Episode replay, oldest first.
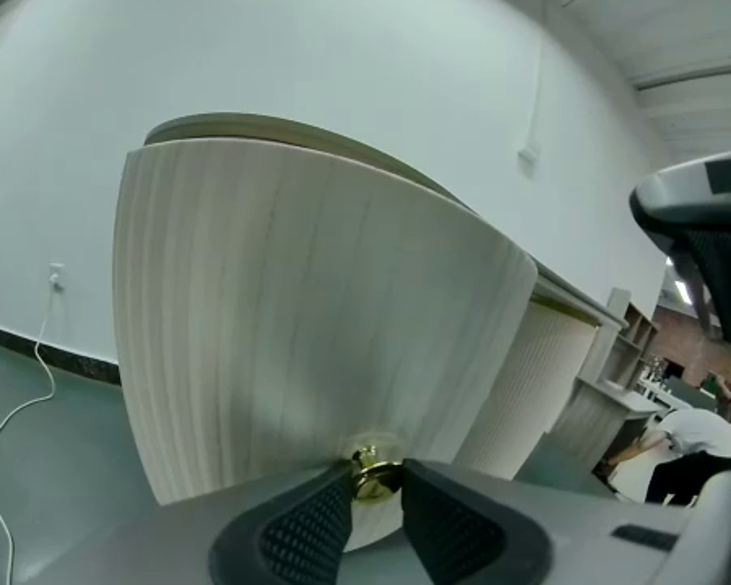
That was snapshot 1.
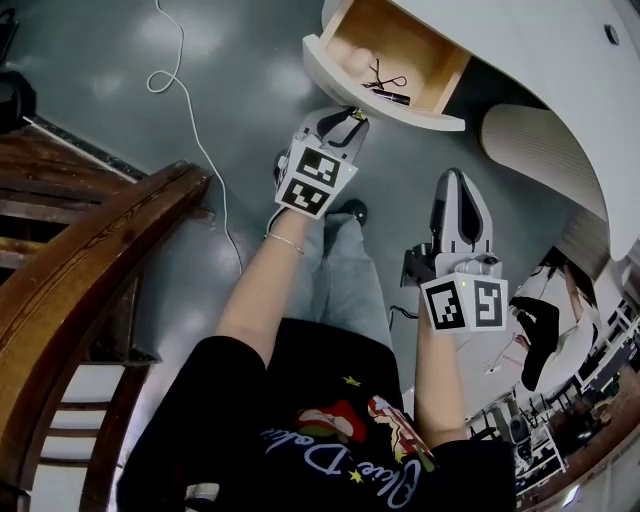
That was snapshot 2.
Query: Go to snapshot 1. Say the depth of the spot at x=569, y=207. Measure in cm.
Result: 102.3
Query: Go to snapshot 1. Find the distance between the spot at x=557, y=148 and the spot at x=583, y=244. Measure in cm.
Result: 52.4
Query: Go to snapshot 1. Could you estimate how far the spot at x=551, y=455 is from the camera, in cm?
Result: 104.0
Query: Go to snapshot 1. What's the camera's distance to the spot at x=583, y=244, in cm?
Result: 108.0
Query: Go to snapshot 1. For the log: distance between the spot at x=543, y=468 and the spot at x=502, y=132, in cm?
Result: 167.8
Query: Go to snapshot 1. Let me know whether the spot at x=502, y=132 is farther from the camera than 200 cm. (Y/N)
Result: N
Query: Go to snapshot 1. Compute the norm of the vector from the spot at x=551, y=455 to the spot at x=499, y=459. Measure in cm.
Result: 98.1
